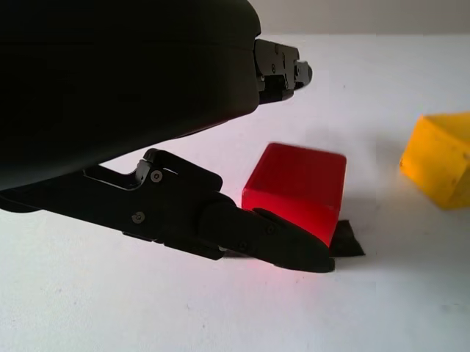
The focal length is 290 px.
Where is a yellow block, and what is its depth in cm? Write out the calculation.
Position in the image: (435, 161)
Opposite edges: (435, 115), (435, 202)
Apparent size = 202 - 115 = 87 px
Actual size ≈ 5.7 cm
Depth = focal length × actual size / apparent size = 290 × 5.7 / 87 = 19.0 cm
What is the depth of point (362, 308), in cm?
13.6
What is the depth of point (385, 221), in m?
0.177
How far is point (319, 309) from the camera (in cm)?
13.5
